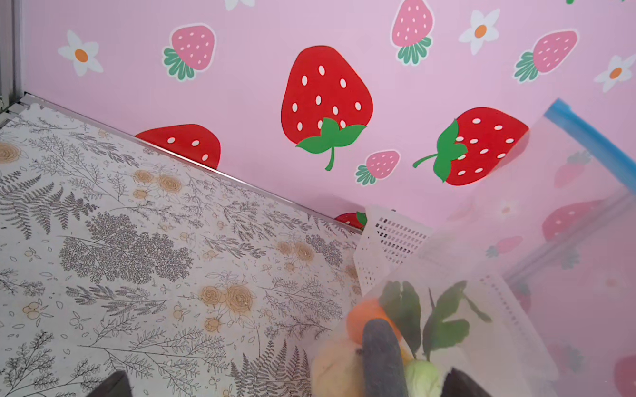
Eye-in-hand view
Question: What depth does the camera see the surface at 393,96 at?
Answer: 0.602m

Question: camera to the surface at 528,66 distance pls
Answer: 0.602m

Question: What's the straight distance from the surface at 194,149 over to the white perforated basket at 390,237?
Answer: 0.429m

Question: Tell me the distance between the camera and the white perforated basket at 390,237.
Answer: 0.673m

